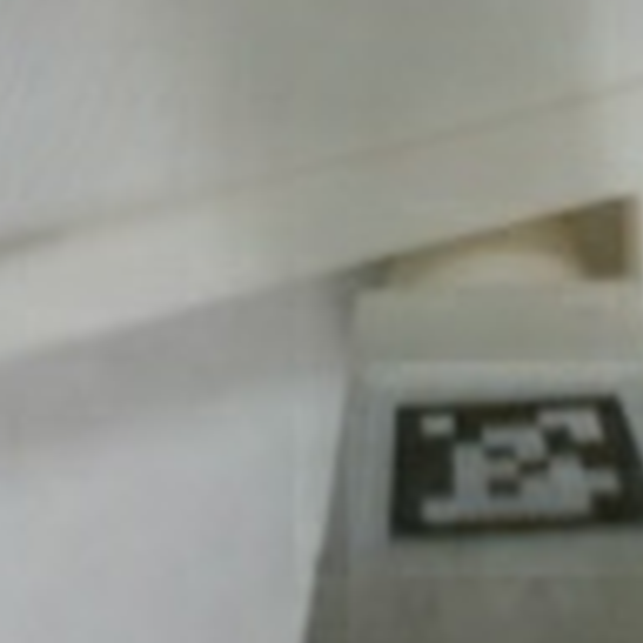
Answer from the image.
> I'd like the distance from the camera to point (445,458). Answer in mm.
Roughly 83 millimeters.
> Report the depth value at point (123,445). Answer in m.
Roughly 0.150 meters.
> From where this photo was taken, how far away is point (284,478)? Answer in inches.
Roughly 5.8 inches.
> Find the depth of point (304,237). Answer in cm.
Roughly 11.6 centimeters.
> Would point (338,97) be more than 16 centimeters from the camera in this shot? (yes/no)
No.
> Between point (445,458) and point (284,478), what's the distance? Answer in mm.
Roughly 67 millimeters.
